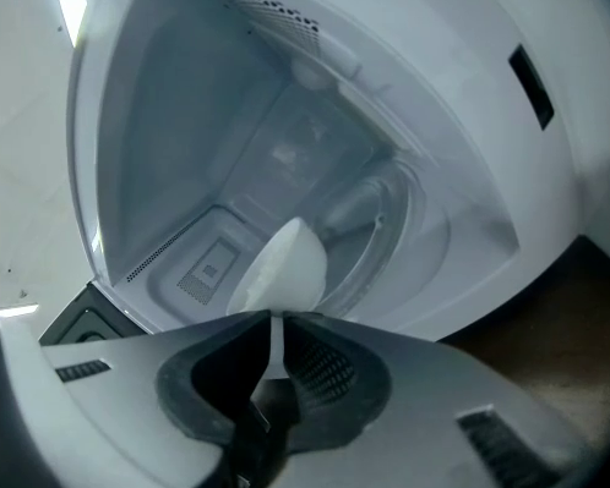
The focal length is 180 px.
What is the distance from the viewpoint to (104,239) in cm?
9.3

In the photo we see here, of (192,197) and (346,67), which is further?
(192,197)

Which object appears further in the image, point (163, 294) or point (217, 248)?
point (217, 248)

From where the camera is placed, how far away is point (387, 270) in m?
0.113

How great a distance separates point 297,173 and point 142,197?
24.6 cm

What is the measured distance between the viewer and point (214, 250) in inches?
12.14

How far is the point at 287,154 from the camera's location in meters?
0.289

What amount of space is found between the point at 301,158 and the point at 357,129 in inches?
3.97

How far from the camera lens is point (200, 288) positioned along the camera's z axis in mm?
253

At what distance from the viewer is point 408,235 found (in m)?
0.113

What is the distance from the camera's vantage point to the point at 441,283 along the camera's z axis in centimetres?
8.0

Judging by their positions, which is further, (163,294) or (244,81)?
(163,294)

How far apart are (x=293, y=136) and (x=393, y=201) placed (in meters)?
0.208

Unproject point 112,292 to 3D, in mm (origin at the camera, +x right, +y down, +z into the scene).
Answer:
(-218, 66, 145)

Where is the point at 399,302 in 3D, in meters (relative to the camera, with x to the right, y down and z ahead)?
(0.051, 0.032, 0.095)

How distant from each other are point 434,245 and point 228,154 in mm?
275

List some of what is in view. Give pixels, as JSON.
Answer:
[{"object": "bowl", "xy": [284, 263]}]

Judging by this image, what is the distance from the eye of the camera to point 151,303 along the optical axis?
0.172 m
